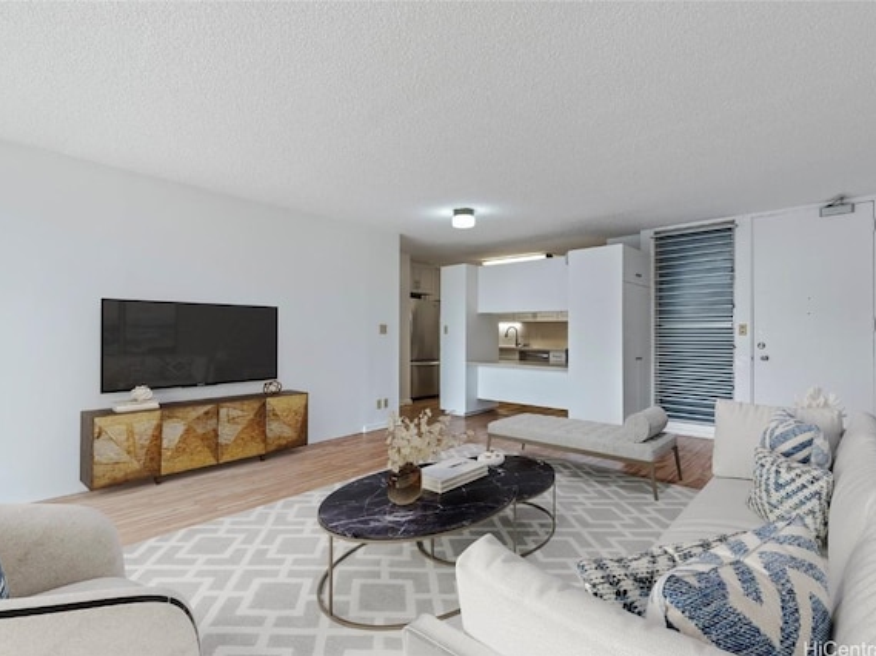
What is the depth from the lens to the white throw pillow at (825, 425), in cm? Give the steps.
Edges: (792, 408), (835, 454)
Actual span parallel to the image plane ≈ 32.6 cm
Apparent span = √((835 − 792)² + (454 − 408)²) = 63 px
Focal length ≈ 450 px
Distance = focal length × actual span ÷ apparent span = 450 × 32.6 ÷ 63 = 232.9 cm
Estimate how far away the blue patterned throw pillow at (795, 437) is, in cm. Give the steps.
Edges: (762, 433), (832, 456)
Actual span parallel to the image plane ≈ 32.6 cm
Apparent span = √((832 − 762)² + (456 − 433)²) = 74 px
Distance = focal length × actual span ÷ apparent span = 450 × 32.6 ÷ 74 = 198.2 cm
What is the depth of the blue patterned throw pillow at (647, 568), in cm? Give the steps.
Edges: (577, 565), (735, 535)
Actual span parallel to the image plane ≈ 32.8 cm
Apparent span = √((735 − 577)² + (565 − 535)²) = 161 px
Distance = focal length × actual span ÷ apparent span = 450 × 32.8 ÷ 161 = 91.7 cm
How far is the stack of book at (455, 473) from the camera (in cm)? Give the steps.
Edges: (421, 487), (487, 465)
Actual span parallel to the image plane ≈ 38.2 cm
Apparent span = √((487 − 421)² + (487 − 465)²) = 70 px
Distance = focal length × actual span ÷ apparent span = 450 × 38.2 ÷ 70 = 245.6 cm
